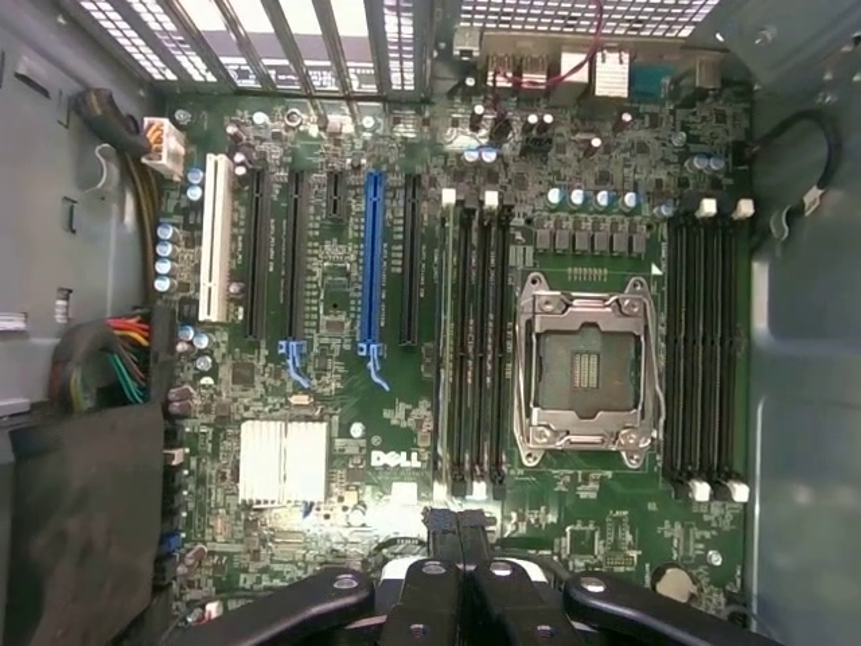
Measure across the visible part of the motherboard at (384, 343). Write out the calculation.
Physical size: about 30.6 cm
Edges: (178, 341), (746, 349)
Apparent size = sqrt((746 - 178)^2 + (349 - 341)^2) = 568 px
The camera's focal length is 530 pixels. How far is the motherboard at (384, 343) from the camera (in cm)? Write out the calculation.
Depth = focal length * physical size / apparent size = 530 * 30.6 / 568 = 28.6 cm
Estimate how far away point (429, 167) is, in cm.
28.9
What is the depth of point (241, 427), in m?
0.273
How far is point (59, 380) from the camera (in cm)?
21.2
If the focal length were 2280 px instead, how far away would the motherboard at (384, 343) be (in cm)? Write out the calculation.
Depth = focal length * physical size / apparent size = 2280 * 30.6 / 568 = 122.8 cm
